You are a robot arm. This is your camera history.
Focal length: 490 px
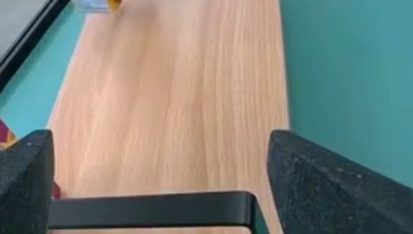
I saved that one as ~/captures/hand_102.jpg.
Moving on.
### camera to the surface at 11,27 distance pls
around 92.6 inches

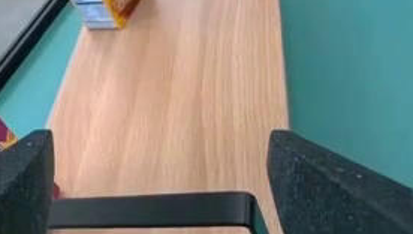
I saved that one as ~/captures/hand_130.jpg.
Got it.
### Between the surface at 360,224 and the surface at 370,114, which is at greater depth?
the surface at 370,114

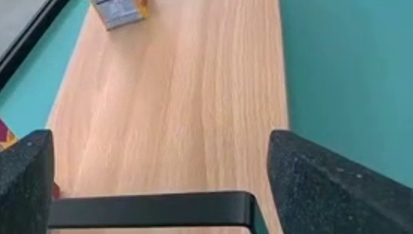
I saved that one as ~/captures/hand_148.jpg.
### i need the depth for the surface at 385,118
around 14.4 inches

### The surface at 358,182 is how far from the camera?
around 3.4 inches

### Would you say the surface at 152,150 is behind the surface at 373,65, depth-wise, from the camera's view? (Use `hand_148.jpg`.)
no

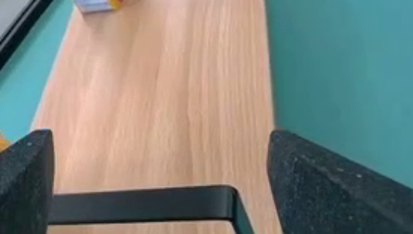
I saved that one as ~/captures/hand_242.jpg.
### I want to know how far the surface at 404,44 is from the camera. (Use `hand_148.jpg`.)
around 16.0 inches

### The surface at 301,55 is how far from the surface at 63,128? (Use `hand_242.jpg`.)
around 8.0 inches

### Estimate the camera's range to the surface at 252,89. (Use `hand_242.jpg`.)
around 13.9 inches

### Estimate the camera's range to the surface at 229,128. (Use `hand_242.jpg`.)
around 13.2 inches

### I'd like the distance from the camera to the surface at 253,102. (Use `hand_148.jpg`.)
around 13.8 inches

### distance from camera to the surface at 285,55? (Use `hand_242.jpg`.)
around 16.6 inches

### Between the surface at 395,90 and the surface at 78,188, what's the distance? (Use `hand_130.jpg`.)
around 9.4 inches

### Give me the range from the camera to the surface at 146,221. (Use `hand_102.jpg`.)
around 6.0 inches

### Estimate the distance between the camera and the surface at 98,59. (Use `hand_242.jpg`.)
around 16.6 inches

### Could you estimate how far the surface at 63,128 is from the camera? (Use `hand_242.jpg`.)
around 14.8 inches

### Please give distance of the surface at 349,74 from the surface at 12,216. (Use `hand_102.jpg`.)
around 14.0 inches

